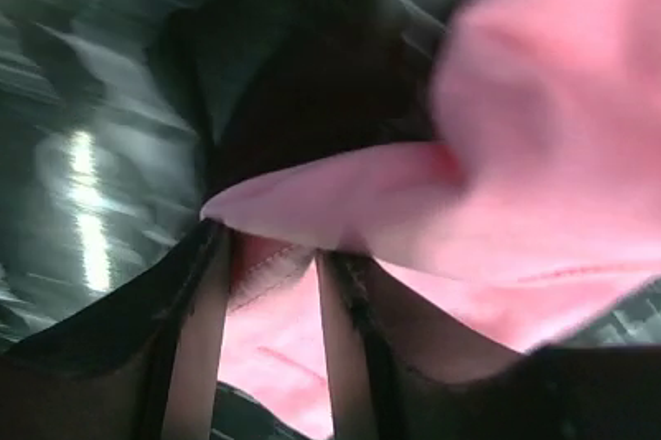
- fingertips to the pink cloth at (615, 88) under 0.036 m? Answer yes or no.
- No
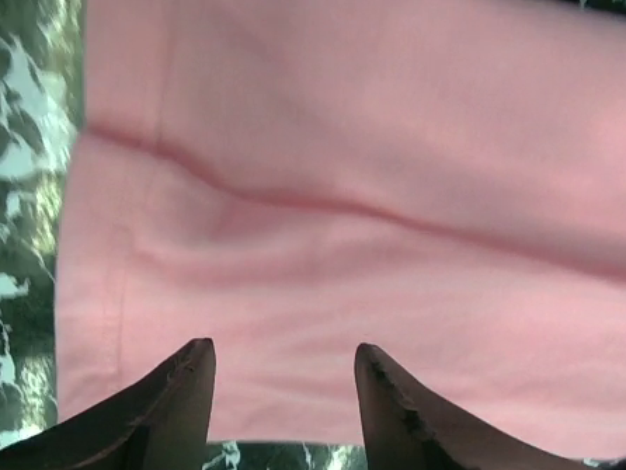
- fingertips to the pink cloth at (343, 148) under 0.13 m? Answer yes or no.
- Yes
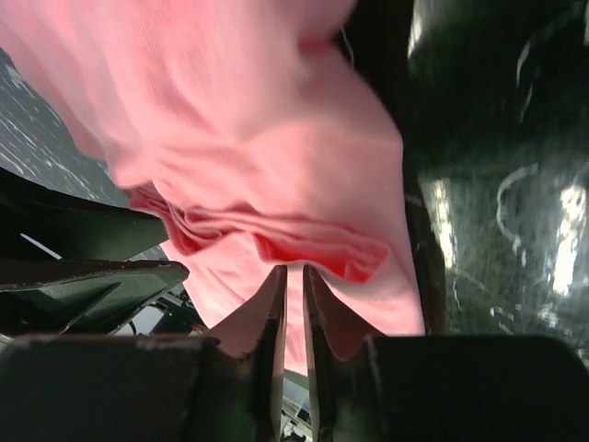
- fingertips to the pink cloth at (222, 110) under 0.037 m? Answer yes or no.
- No
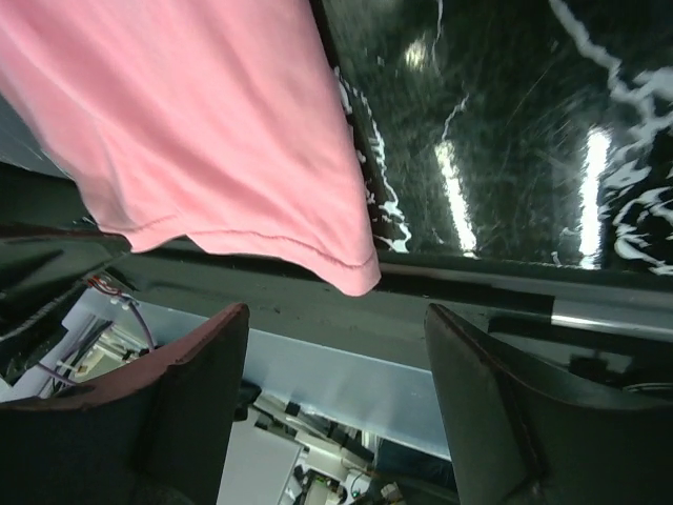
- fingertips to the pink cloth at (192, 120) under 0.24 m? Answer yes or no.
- Yes
